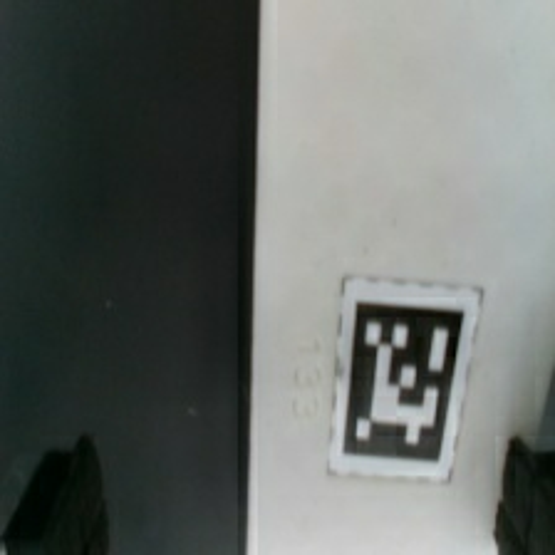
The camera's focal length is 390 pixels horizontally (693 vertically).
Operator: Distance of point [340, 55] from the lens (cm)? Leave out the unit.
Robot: 5.9
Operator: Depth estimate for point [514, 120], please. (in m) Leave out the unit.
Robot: 0.062
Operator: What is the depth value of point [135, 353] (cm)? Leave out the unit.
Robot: 10.8
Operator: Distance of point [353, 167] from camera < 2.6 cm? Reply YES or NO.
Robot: NO
